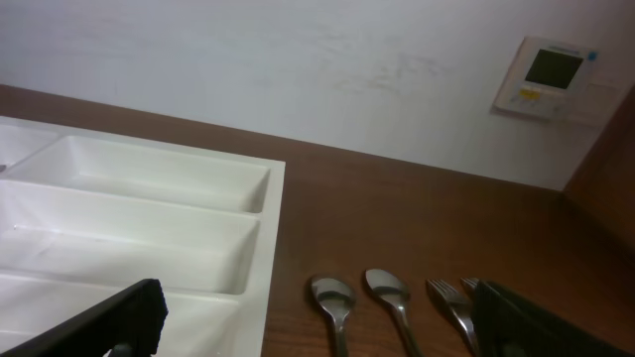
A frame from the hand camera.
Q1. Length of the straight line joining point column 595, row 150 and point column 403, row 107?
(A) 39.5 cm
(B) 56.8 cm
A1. A

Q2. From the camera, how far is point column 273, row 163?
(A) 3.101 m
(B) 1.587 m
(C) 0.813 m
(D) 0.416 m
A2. D

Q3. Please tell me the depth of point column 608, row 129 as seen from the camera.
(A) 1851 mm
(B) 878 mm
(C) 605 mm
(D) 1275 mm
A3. C

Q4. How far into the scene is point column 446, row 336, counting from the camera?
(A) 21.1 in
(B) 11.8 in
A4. B

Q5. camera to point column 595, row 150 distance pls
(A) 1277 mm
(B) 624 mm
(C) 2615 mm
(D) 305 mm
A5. B

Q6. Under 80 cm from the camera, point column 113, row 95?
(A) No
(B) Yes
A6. B

